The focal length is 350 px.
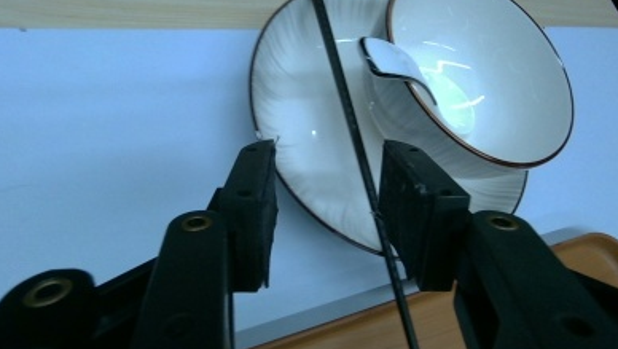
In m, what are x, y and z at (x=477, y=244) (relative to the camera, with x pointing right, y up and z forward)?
(0.035, -0.014, 0.072)

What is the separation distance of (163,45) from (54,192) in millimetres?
99

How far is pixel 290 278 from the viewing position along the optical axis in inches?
7.12

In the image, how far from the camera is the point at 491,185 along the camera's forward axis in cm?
21.5

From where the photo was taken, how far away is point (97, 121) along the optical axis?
0.572 feet

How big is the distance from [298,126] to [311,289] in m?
0.091

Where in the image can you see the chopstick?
[351, 121]

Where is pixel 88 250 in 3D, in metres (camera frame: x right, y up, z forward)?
(-0.101, -0.035, 0.156)

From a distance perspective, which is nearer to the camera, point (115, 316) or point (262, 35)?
point (115, 316)

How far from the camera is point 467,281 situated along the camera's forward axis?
3.01 inches

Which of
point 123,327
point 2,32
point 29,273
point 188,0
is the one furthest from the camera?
point 188,0

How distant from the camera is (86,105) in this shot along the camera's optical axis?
6.88 inches

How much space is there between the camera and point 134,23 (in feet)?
0.708

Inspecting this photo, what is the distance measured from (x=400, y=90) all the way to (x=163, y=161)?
0.123 metres

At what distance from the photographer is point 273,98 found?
0.196 meters

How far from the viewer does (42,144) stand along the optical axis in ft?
0.535

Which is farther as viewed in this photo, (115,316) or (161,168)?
(161,168)

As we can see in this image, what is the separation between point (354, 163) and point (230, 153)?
0.237 feet
